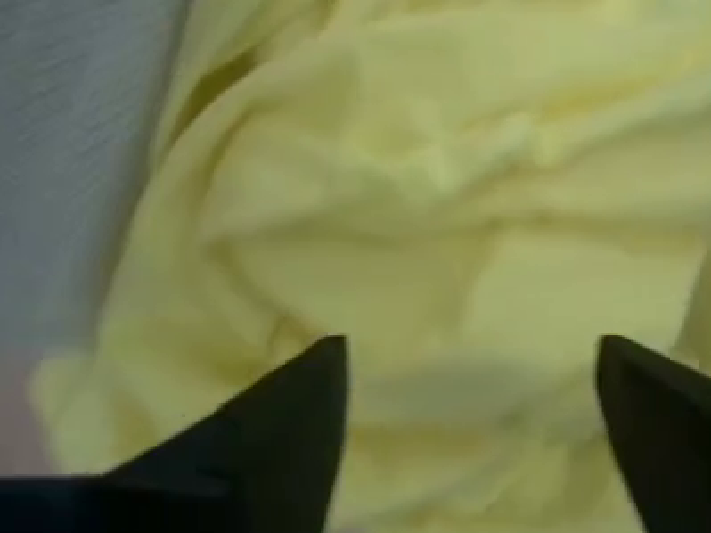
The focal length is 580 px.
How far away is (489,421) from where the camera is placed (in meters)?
0.16

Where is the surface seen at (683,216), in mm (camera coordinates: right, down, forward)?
(94, -14, 157)

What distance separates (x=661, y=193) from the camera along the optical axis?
15.4 cm

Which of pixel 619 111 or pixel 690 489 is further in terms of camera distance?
pixel 619 111

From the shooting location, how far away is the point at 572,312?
0.493ft

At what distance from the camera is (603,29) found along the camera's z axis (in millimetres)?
152

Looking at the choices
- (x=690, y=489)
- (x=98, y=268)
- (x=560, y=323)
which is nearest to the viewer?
(x=690, y=489)

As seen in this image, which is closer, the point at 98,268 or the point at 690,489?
the point at 690,489

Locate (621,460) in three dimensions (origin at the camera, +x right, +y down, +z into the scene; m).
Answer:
(0.044, 0.032, 0.091)

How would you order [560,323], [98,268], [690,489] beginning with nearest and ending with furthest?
[690,489]
[560,323]
[98,268]

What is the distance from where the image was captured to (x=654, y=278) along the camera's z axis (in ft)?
0.51

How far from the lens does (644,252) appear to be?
6.24 inches

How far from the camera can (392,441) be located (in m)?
0.17

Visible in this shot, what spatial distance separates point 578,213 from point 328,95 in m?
0.08

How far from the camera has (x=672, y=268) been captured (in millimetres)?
158

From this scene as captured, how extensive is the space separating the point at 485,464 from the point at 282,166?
4.03 inches

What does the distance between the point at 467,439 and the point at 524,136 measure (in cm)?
8.8

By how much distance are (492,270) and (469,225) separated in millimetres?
15

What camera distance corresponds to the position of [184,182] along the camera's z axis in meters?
0.17

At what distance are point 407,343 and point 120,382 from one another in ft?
0.29

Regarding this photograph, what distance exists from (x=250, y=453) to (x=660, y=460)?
57 mm

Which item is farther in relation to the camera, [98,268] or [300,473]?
[98,268]

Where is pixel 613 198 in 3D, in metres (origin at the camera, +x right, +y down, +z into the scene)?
(0.072, -0.019, 0.154)
